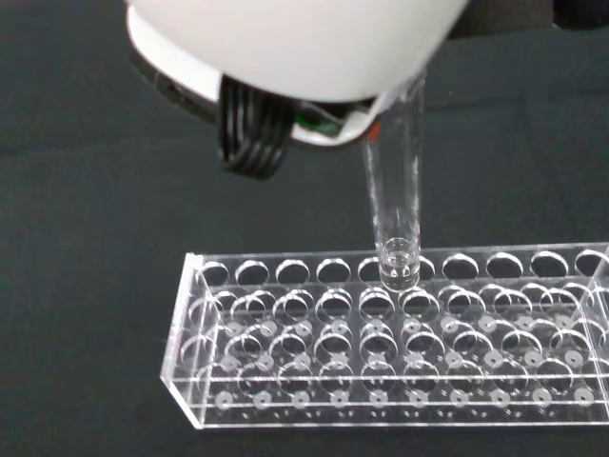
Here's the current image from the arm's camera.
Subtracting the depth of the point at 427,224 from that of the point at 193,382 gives -103 mm.
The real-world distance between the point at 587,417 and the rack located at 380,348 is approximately 123 mm.
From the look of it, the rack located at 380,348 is 351 mm from the camera.
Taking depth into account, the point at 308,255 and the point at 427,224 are 122 mm apart.
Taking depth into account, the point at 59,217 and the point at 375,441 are 305 mm apart.
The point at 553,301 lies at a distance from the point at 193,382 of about 222 mm.
